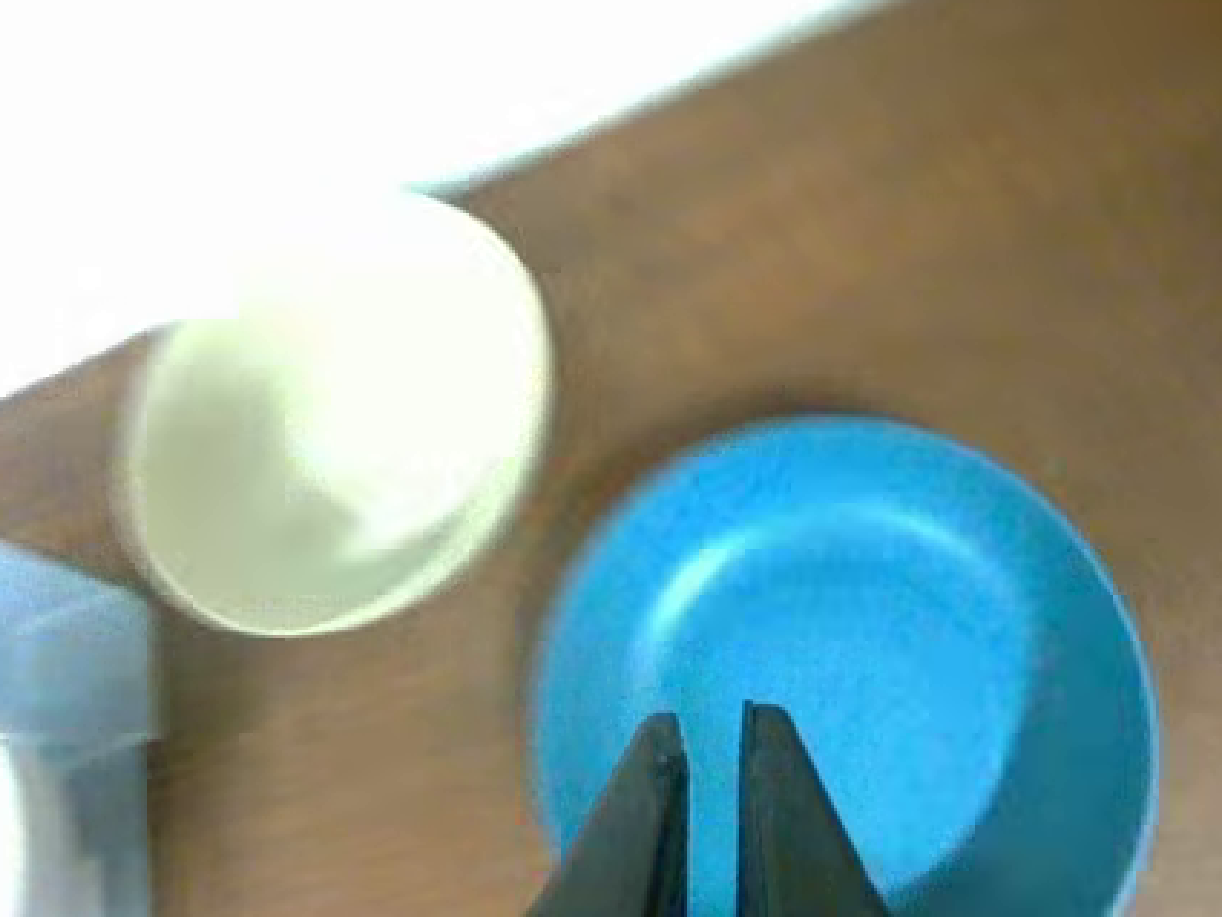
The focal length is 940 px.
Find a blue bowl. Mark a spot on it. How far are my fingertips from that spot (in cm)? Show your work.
Where the fingertips would meet: pixel (688, 761), depth ≈ 9.5 cm
Blue bowl: pixel (872, 628), depth ≈ 35.4 cm
Ahead = object depth - fingertip depth = 35.4 - 9.5 = 25.9 cm
Right of the fingertips ≈ 6.9 cm
Down from the fingertips ≈ 4.5 cm
Straight-line distance = sqrt(ahead^2 + right^2 + down^2) = sqrt(25.9^2 + 6.9^2 + 4.5^2) = 27.2 cm
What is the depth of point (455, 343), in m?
0.454
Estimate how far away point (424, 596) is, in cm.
40.9
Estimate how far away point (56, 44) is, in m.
0.359
